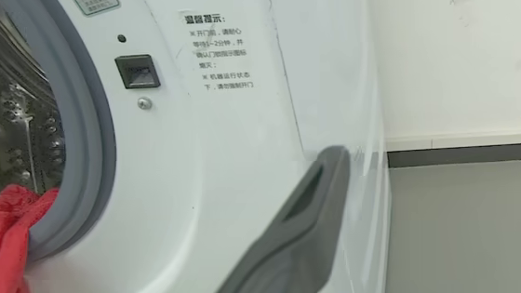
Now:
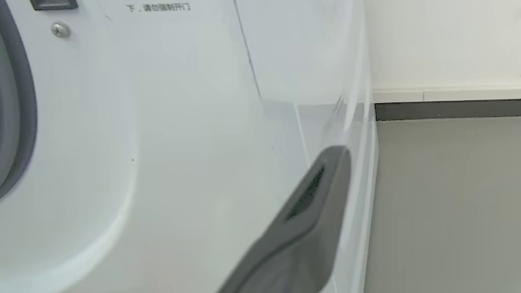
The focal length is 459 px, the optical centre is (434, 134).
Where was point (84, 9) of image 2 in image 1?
[165, 87]
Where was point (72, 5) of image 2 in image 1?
[155, 84]
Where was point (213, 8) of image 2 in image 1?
[271, 85]
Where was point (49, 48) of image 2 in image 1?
[134, 117]
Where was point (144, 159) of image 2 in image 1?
[206, 206]
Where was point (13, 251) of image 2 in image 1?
[78, 291]
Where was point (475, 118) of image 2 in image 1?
[482, 163]
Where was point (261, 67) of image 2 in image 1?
[304, 128]
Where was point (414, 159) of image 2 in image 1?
[425, 203]
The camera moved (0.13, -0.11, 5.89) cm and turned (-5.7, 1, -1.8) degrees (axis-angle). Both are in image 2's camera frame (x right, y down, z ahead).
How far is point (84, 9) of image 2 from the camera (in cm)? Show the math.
Same point in image 1: (165, 87)
Lens distortion: too large to triangulate
Depth ≈ 23.6 cm
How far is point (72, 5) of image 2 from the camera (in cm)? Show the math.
Same point in image 1: (155, 84)
Lens distortion: too large to triangulate
Depth ≈ 23.3 cm
